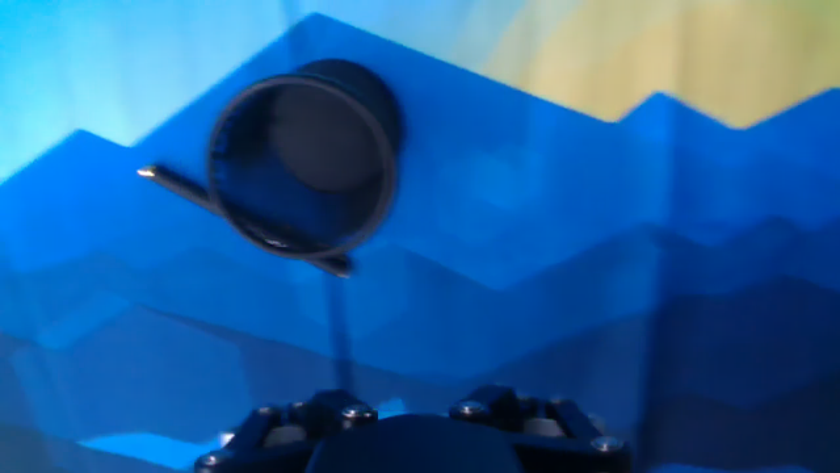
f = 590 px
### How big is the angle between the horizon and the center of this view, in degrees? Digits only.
68

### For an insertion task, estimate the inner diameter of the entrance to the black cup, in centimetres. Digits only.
8

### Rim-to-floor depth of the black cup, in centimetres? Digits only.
9

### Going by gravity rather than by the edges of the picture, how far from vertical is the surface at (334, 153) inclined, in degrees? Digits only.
89

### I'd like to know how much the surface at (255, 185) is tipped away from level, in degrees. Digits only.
89

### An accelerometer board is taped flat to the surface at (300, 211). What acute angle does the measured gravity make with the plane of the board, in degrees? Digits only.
2

